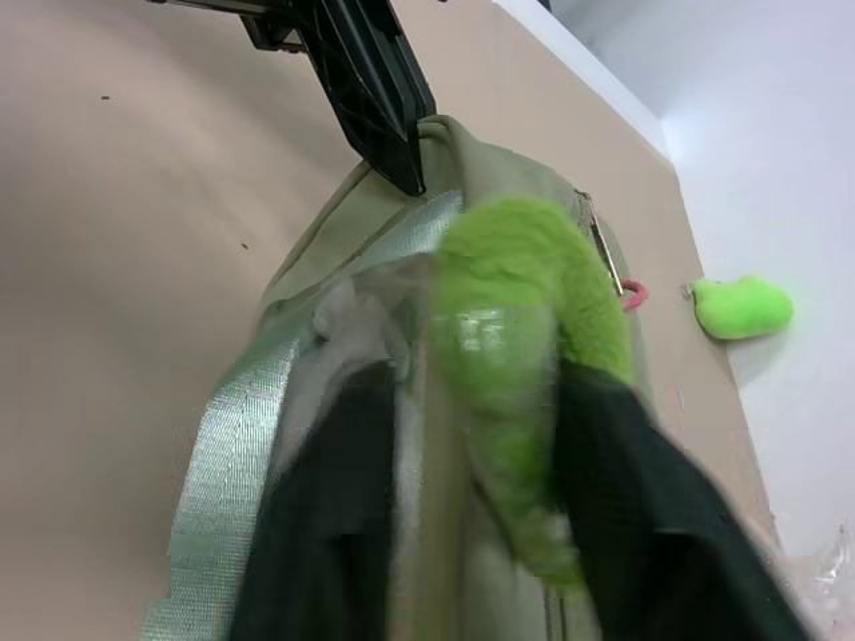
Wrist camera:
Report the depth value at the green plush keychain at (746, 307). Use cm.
57.6 cm
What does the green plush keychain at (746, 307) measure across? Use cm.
6.6 cm
